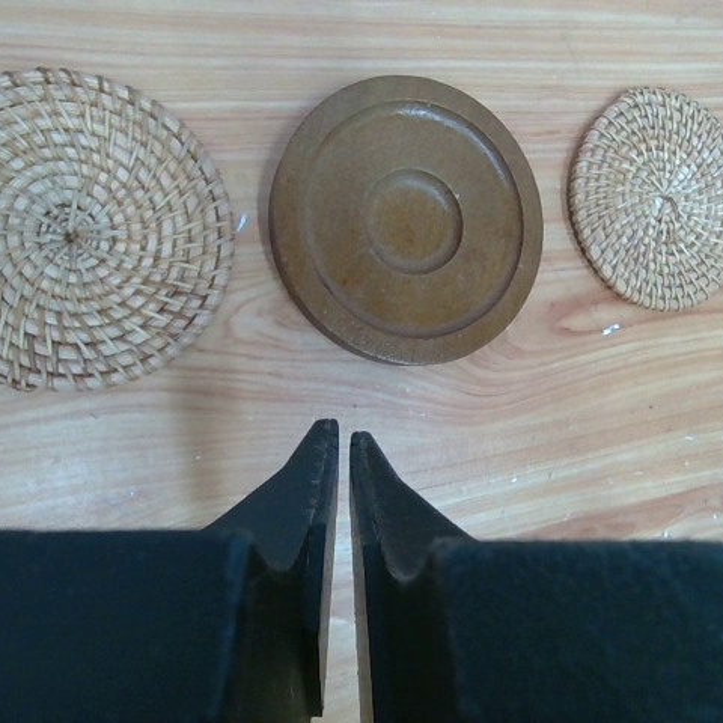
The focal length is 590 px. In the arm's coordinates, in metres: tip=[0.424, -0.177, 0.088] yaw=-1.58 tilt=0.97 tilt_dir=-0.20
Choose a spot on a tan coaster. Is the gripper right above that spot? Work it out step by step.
Tan coaster: at (59, 217)
Spot straight below the gripper: (291, 428)
Gap right in the picture ≈ -0.082 m
Gap up in the picture ≈ 0.068 m
Picture right, in the arm's axes = (cos(yaw), sin(yaw)) = (cos(-1.58), sin(-1.58)) = (-0.009, -1.000)
Picture up, in the arm's axes = (-sin(yaw), cos(yaw)) = (1.000, -0.009)
Move = gap right × picture right + gap up × picture up = -0.082 × (-0.009, -1.000) + 0.068 × (1.000, -0.009) = (0.069, 0.081) m
Goal = tip + move = (0.424, -0.177) + (0.069, 0.081) = (0.493, -0.096) m
Length of the move = √(0.069² + 0.081²) = 0.106 m
Lined up (within 0.02 m)? 0.106 ≥ 0.02, so no
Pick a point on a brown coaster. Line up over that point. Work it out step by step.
Brown coaster: at (407, 222)
Spot straight below the gripper: (291, 428)
Gap right in the picture ≈ 0.040 m
Gap up in the picture ≈ 0.080 m
Picture right, in the arm's axes = (cos(yaw), sin(yaw)) = (cos(-1.58), sin(-1.58)) = (-0.009, -1.000)
Picture up, in the arm's axes = (-sin(yaw), cos(yaw)) = (1.000, -0.009)
Move = gap right × picture right + gap up × picture up = 0.040 × (-0.009, -1.000) + 0.080 × (1.000, -0.009) = (0.080, -0.041) m
Goal = tip + move = (0.424, -0.177) + (0.080, -0.041) = (0.504, -0.218) m
Length of the move = √(0.080² + (-0.041)²) = 0.090 m
Already lined up (within 0.02 m)? 0.090 ≥ 0.02, so no
